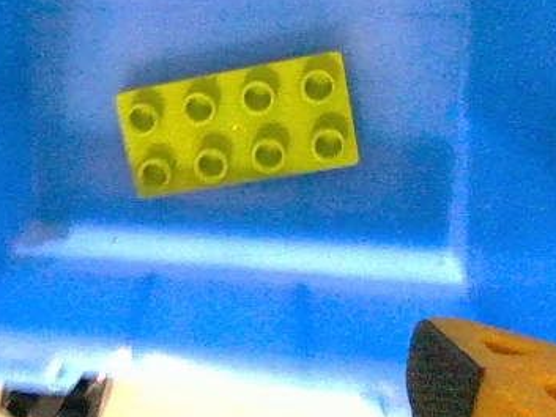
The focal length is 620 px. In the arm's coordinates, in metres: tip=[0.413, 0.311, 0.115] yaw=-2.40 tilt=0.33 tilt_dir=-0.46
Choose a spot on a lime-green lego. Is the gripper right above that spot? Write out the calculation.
Lime-green lego: pixel (238, 121)
Going straight down, the gripper lands at: (233, 192)
Gap right in the picture ≈ 0.002 m
Gap up in the picture ≈ 0.023 m
Picture right, in the arm's axes = (cos(yaw), sin(yaw)) = (cos(-2.40), sin(-2.40)) = (-0.737, -0.675)
Picture up, in the arm's axes = (-sin(yaw), cos(yaw)) = (0.675, -0.737)
Move = gap right × picture right + gap up × picture up = 0.002 × (-0.737, -0.675) + 0.023 × (0.675, -0.737) = (0.014, -0.018) m
New position = tip + move = (0.413, 0.311) + (0.014, -0.018) = (0.427, 0.293) m
Distance to move = √(0.014² + (-0.018)²) = 0.023 m
Lined up (within 0.02 m)? 0.023 ≥ 0.02, so no
